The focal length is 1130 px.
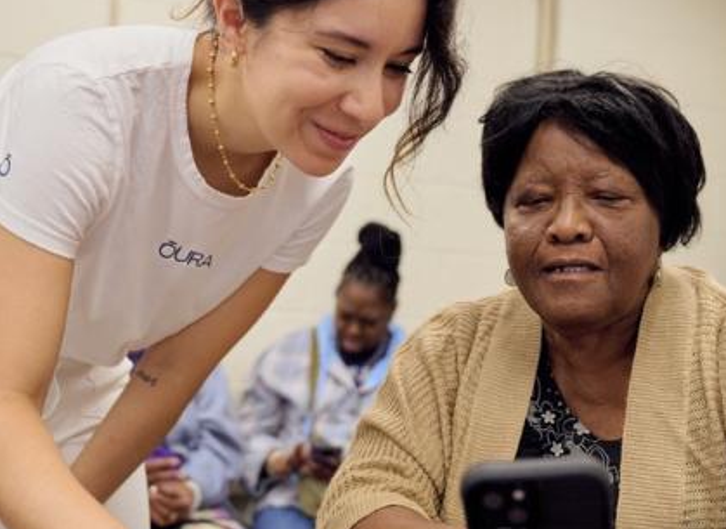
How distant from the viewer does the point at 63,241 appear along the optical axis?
1.11m

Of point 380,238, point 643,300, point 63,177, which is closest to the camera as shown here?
point 63,177

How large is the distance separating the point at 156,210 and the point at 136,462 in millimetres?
330

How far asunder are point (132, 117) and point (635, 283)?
610 mm

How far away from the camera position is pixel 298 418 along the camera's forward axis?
326 cm

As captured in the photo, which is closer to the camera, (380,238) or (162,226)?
(162,226)

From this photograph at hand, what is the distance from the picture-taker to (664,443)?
119 cm

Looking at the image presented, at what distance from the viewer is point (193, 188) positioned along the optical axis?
1.30 meters

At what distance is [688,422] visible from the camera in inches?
47.3

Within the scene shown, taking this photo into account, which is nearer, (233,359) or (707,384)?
(707,384)

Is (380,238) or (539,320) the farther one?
(380,238)

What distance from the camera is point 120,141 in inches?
47.4

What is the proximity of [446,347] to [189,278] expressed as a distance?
1.06ft

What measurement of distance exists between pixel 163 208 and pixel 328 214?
0.25 metres

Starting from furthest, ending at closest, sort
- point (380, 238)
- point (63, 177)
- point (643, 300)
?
point (380, 238) → point (643, 300) → point (63, 177)

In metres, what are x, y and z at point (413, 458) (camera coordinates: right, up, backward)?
(0.06, -0.22, -1.29)

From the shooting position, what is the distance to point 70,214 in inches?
44.5

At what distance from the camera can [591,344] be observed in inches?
53.8

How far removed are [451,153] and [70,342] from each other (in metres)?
2.45

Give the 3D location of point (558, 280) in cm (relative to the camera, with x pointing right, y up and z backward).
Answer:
(23, -2, -133)

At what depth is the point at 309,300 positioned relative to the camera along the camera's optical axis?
140 inches

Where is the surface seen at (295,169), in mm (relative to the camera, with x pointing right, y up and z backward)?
(-83, 118, -1406)

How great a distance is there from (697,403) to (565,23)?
2806 millimetres
